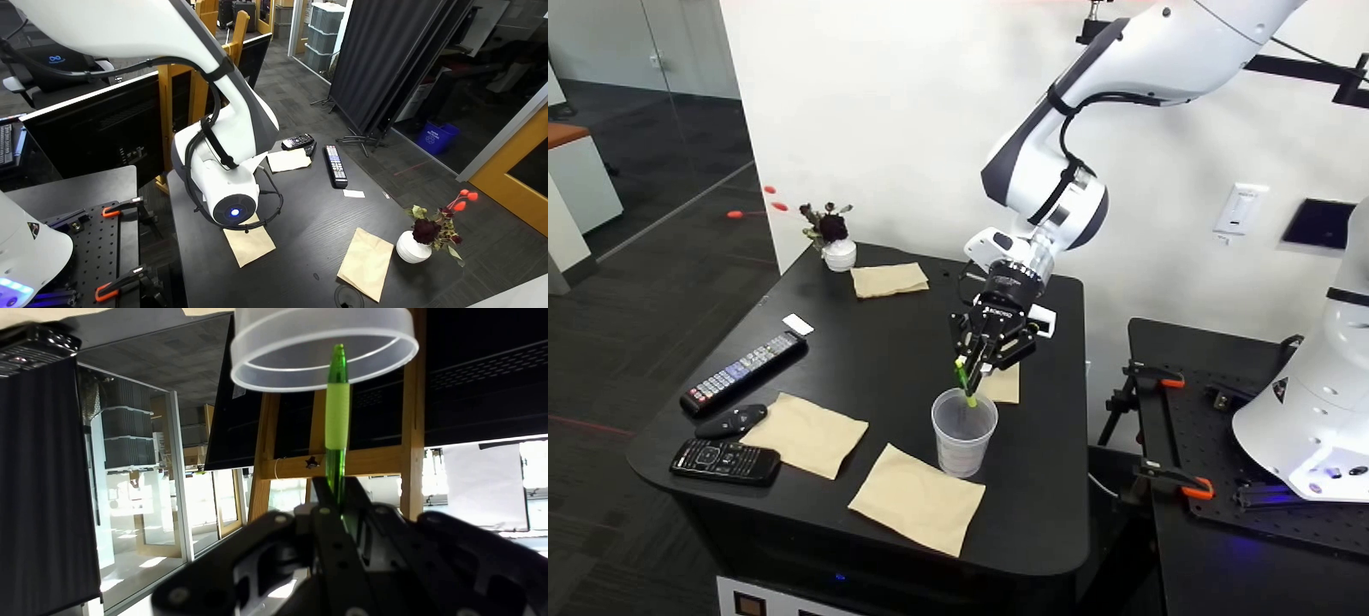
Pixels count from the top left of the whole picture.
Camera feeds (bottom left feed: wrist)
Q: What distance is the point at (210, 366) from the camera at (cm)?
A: About 334.7 centimetres.
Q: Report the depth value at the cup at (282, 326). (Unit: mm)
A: About 126 millimetres.
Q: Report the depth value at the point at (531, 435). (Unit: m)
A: About 0.553 metres.
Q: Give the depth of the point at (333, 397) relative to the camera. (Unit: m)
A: About 0.158 metres.
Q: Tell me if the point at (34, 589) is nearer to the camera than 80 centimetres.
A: No.
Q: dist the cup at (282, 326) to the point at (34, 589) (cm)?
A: About 230.6 centimetres.
